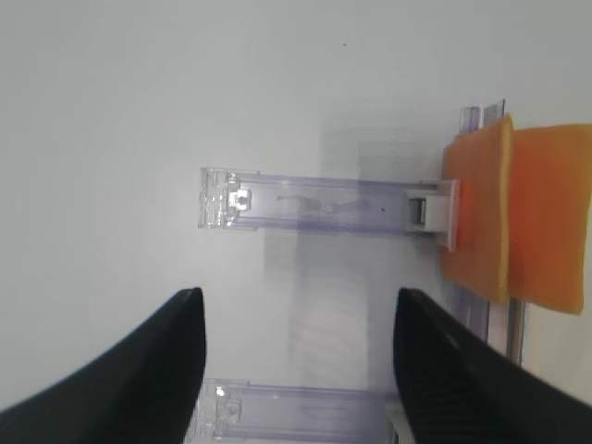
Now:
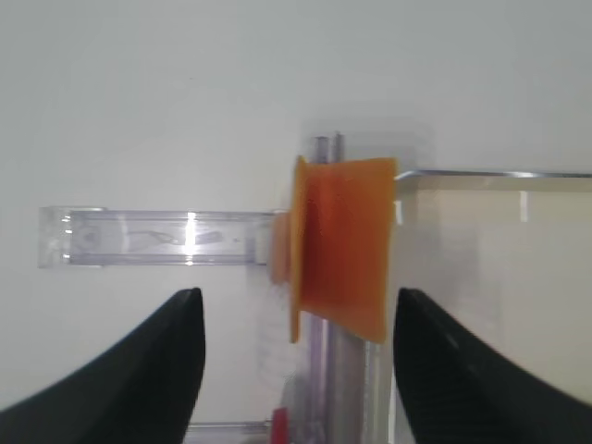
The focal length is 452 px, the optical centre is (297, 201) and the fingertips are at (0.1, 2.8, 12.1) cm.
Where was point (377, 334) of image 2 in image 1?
[575, 300]
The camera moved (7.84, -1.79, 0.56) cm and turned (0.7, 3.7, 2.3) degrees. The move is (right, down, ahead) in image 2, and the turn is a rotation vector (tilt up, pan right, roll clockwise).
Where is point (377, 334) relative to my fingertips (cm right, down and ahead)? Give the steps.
Same point in image 1: (575, 300)
Lens distortion: small
Without the rotation = (575, 300) rotated by (-0.7, -3.7, -2.3) degrees = (541, 292)
Shift in x = 541 - 377 = 164 px
Pixels from centre = 541 - 297 = 244 px
Depth = (focal length * move right - pixels from centre * move ahead) / shift = (452 * 7.84 - 244 * 0.56) / 164 = (3543.68 - 136.64) / 164 = 3407.04 / 164 = 20.8 cm
Right of the camera = (x - centre x) * depth / focal length = (377 - 297) * 20.8 / 452 = 3.7 cm
Down from the camera = (y - centre y) * depth / focal length = (334 - 201) * 20.8 / 452 = 6.1 cm
Offset = (right, down, depth) - fingertips = (3.7, 6.1, 20.8) - (0.1, 2.8, 12.1) = (3.6, 3.3, 8.7) cm
Between the fingers? no
